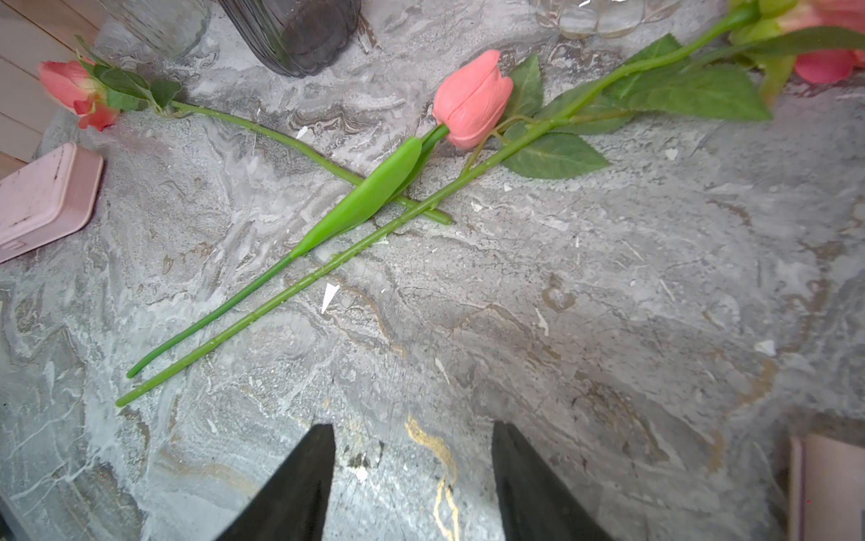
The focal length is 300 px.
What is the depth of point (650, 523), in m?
0.12
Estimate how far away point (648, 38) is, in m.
0.17
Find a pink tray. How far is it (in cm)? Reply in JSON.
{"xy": [67, 196], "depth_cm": 30.9}
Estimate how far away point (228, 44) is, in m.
0.33
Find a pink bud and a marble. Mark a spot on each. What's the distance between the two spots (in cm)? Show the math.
Pink bud: at (473, 94), depth: about 15.9 cm
Marble: at (632, 309), depth: about 14.0 cm
Offset across the image: about 12.4 cm
Depth offset = 15.9 - 14.0 = 1.9 cm
Total distance = sqrt(offset across the image^2 + depth offset^2) = sqrt(12.4^2 + 1.9^2) = 12.5 cm
